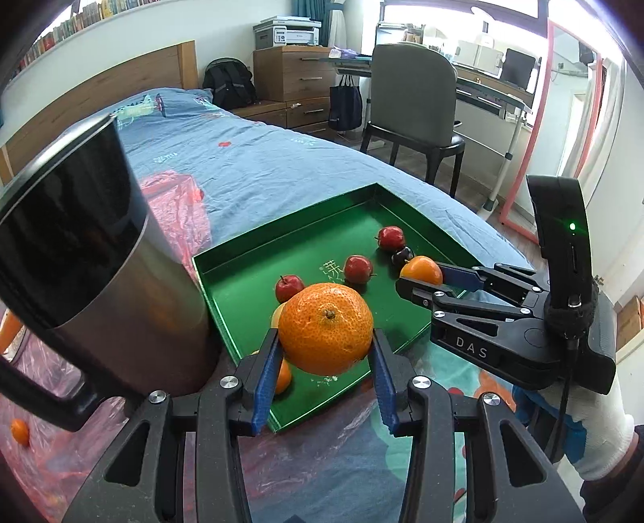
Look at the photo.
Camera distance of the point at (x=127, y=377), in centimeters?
13.7 centimeters

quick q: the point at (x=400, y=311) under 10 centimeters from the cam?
No

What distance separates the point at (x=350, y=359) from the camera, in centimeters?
9.8 centimeters

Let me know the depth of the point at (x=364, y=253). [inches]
12.5 inches

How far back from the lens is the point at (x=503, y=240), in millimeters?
348 millimeters

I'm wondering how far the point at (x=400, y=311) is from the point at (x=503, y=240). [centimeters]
26.6 centimeters

